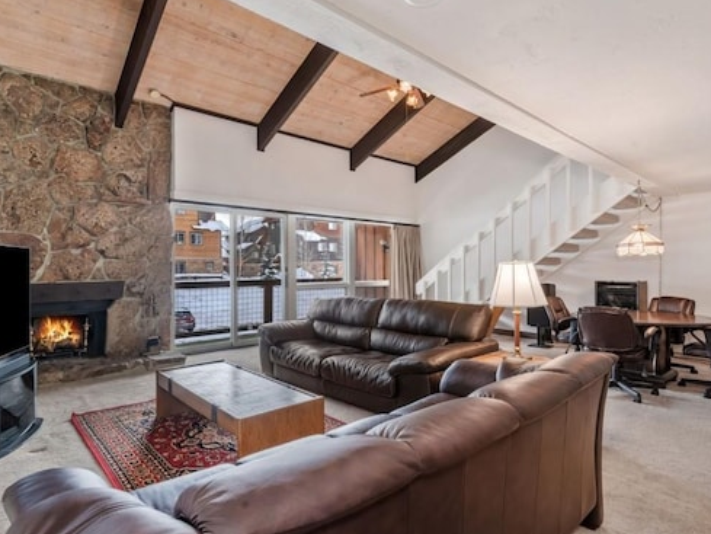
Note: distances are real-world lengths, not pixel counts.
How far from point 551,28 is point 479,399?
176 cm

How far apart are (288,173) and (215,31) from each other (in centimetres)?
234

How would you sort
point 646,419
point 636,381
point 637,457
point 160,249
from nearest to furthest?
1. point 637,457
2. point 646,419
3. point 636,381
4. point 160,249

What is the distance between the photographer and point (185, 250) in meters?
5.99

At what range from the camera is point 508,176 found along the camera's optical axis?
25.1ft

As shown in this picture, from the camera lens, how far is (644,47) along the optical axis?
231 cm

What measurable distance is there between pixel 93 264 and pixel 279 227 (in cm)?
267

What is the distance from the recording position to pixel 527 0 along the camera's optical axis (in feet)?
6.22

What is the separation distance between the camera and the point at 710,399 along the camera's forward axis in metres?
4.06

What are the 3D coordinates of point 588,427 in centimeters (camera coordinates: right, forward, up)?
(105, 203, -72)

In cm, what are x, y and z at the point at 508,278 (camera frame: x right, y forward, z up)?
(104, 308, -8)

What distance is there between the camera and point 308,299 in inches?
294

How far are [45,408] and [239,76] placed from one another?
4146 mm

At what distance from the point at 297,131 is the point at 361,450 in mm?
6368

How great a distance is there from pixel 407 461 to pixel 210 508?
0.45 m

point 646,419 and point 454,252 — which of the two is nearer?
point 646,419

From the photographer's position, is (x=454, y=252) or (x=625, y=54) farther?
(x=454, y=252)

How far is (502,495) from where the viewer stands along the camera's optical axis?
4.65ft

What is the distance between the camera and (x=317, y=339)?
4.77m

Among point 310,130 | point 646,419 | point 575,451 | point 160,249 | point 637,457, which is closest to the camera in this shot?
point 575,451

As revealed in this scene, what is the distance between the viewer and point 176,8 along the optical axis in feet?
14.4

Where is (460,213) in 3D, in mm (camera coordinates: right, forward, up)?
(1923, 8286, 992)

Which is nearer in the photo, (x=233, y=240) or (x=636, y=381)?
(x=636, y=381)
